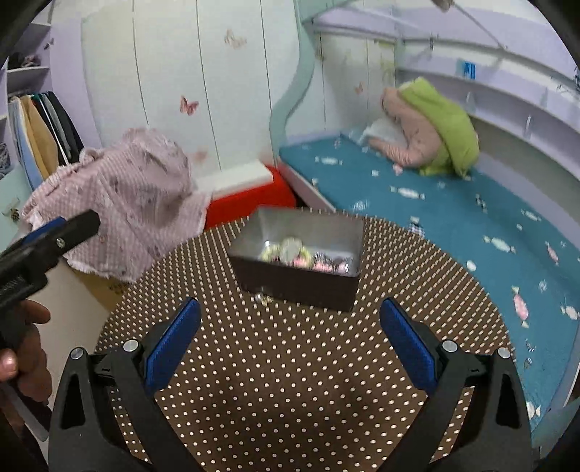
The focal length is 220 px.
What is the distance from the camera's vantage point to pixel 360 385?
0.571 feet

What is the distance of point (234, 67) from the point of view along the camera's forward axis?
104.7cm

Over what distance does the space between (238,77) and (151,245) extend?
109.0 cm

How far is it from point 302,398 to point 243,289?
0.152 metres

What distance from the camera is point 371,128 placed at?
1263 millimetres

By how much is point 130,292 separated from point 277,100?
1.404 metres

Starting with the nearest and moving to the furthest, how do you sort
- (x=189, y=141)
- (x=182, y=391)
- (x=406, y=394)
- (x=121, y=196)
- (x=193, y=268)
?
(x=406, y=394) → (x=182, y=391) → (x=193, y=268) → (x=121, y=196) → (x=189, y=141)

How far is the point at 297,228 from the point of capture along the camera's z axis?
302 millimetres

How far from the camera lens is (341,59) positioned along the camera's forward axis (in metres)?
1.199

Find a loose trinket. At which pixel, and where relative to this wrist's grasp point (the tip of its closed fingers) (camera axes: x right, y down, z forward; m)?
(262, 298), offset (-0.034, 0.038, 0.133)

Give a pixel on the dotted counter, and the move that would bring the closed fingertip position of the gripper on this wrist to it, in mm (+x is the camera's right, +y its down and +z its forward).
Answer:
(290,381), offset (-1, 105, 58)

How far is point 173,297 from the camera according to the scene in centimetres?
27.7

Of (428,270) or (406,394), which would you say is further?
(428,270)

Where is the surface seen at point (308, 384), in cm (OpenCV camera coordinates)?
(1.8, 14.3, 18.3)

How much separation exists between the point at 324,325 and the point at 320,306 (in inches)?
0.93

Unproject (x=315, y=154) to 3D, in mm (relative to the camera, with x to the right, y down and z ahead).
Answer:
(159, -508, 1328)

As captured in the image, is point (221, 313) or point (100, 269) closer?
point (221, 313)

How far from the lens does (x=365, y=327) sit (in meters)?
0.223

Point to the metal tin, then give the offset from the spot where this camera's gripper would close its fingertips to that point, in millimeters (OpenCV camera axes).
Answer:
(297, 268), offset (7, -6, 84)

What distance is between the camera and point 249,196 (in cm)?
123.9
